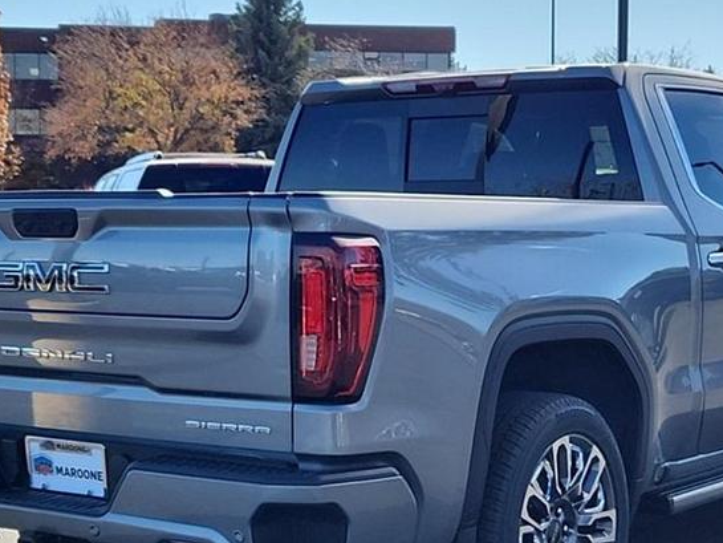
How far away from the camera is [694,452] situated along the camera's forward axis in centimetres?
491

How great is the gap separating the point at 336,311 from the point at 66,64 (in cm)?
4104

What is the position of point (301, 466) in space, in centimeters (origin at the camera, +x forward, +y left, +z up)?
(345, 16, -52)

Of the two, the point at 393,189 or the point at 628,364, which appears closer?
the point at 628,364

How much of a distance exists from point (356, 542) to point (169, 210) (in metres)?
1.06

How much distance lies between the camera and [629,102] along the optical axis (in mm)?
4958

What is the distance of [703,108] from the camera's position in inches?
211

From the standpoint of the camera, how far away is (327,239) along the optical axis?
3.44m

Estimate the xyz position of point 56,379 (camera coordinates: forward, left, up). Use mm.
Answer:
(3935, 923, -326)

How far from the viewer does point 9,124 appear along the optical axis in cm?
4503

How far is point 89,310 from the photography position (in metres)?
3.80

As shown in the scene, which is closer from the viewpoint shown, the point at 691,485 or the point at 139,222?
the point at 139,222

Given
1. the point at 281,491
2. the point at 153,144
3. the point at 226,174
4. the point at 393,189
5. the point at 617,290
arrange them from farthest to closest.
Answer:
the point at 153,144 → the point at 226,174 → the point at 393,189 → the point at 617,290 → the point at 281,491

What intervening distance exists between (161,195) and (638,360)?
1.78 meters

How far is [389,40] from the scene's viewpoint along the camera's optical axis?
60.4 meters

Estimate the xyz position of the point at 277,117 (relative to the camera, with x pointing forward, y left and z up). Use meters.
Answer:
(46.04, 2.97, 5.48)

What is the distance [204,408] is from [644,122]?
225cm

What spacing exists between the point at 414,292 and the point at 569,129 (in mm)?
1795

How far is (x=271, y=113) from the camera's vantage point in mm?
46492

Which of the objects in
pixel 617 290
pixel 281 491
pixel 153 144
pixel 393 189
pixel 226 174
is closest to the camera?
pixel 281 491

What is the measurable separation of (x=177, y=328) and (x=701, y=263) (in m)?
2.16

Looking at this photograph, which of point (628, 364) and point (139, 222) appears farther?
point (628, 364)

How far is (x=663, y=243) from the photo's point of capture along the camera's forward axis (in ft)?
15.2
